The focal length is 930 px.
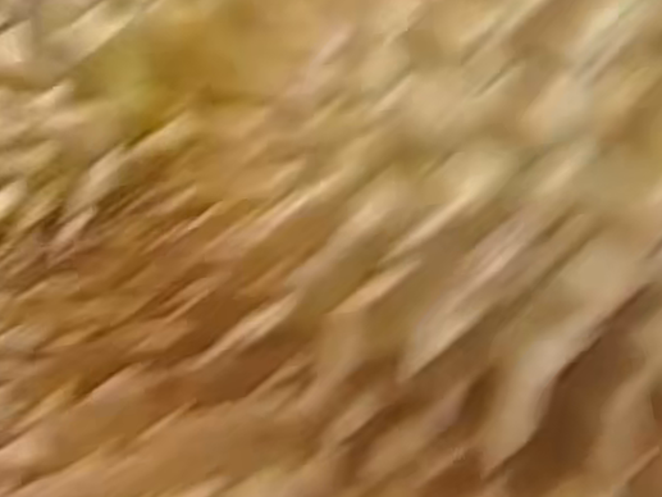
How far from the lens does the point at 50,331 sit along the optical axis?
0.629ft

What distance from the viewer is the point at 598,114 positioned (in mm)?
126

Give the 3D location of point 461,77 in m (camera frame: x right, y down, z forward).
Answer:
(0.019, -0.024, 0.132)

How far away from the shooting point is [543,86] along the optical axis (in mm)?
128

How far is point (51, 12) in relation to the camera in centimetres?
19.0

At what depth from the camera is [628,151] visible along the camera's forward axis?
0.12 m

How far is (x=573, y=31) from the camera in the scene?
129mm

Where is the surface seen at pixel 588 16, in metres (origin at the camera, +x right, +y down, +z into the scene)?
(0.036, -0.032, 0.130)

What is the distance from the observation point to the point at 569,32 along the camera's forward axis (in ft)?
0.42

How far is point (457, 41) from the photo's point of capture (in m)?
0.13

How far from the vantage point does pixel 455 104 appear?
131mm
